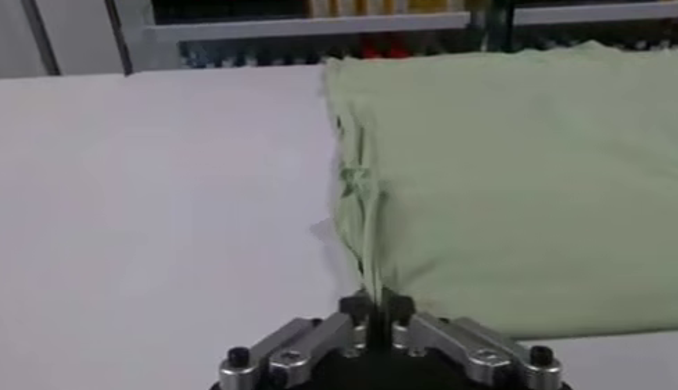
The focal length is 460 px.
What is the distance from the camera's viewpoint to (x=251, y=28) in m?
1.20

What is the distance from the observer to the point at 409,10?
47.70 inches

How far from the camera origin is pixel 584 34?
1.28 meters

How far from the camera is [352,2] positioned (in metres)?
1.20

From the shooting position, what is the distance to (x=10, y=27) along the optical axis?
181.2 centimetres

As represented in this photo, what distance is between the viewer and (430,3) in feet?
3.97

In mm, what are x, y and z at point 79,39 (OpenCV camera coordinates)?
(-1046, -627, 1851)

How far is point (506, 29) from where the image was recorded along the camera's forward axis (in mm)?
1154

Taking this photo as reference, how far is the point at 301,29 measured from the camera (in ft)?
3.95

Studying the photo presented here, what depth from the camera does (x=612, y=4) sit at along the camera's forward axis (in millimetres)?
1153
